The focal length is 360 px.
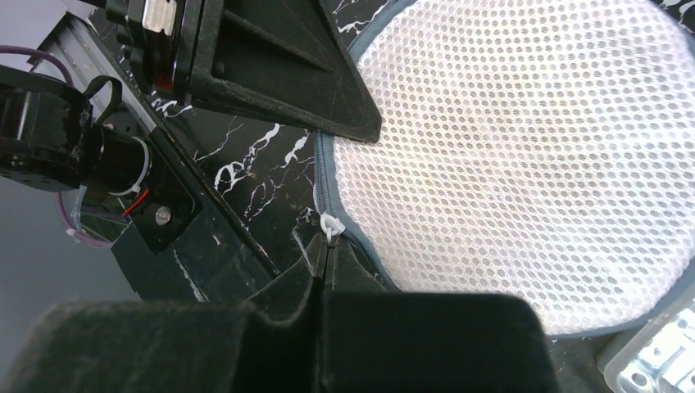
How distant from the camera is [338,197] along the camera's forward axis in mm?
146

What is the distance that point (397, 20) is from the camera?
15.8 centimetres

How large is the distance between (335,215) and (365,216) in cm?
1.2

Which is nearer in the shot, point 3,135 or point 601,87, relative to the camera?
point 601,87

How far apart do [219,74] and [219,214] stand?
247 mm

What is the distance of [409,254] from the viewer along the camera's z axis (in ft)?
0.478

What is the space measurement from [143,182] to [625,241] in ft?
1.301

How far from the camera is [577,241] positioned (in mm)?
141

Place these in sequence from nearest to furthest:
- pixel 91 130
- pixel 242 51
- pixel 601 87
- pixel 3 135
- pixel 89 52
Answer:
pixel 242 51 → pixel 601 87 → pixel 3 135 → pixel 91 130 → pixel 89 52

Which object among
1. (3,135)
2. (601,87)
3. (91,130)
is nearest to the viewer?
(601,87)

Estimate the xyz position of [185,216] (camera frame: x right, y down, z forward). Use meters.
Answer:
(-0.159, 0.016, 0.347)

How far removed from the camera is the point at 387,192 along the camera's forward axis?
0.498 ft

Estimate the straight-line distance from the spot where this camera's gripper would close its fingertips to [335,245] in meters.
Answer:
0.024

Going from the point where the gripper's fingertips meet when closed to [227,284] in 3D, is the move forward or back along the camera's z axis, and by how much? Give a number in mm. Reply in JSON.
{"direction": "forward", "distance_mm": 172}

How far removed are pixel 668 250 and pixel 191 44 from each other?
17.8 cm

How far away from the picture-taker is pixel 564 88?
0.492 feet

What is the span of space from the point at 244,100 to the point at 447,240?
0.096m

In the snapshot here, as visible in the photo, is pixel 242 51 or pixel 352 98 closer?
pixel 242 51

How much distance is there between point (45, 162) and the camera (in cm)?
26.8

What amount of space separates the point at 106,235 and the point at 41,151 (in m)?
0.149

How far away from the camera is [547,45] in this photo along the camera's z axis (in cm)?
15.0

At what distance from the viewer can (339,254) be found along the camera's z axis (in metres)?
0.113

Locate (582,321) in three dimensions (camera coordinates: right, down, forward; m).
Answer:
(0.087, 0.045, 0.131)

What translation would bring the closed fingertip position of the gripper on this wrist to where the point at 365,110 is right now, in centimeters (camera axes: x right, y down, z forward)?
(1.5, -5.6, 0.3)

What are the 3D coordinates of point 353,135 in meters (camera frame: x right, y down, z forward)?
(0.002, -0.027, 0.151)

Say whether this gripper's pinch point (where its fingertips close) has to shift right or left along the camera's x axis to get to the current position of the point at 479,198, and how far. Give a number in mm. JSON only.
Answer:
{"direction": "right", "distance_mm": 65}

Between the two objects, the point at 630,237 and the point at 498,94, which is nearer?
the point at 630,237
